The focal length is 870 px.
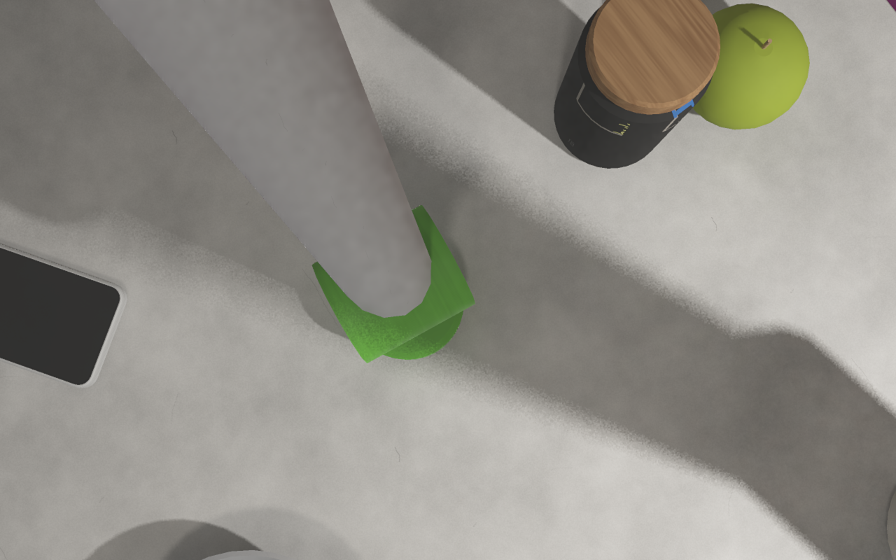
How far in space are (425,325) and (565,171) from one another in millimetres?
211

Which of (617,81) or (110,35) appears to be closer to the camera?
(617,81)

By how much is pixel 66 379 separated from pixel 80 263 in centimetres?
7.5

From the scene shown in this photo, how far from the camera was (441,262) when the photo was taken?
38.4cm

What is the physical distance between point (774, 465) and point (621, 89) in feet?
0.881

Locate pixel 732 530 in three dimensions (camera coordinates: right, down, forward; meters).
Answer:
(0.178, 0.157, 0.547)

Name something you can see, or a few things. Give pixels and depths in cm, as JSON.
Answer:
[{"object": "jar", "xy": [634, 78], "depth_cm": 43.9}]

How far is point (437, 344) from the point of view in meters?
0.524

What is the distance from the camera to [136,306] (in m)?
0.561

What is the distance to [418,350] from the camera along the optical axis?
0.523 meters

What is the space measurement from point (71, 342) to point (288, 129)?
413 mm

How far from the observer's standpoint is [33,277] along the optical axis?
1.819ft

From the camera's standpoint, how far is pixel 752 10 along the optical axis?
51.5 cm

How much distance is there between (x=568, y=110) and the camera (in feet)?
1.686

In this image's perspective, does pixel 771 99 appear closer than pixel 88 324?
Yes

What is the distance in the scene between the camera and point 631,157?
0.538m

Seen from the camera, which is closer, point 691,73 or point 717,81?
point 691,73

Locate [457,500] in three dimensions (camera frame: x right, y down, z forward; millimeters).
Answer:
(6, 139, 549)
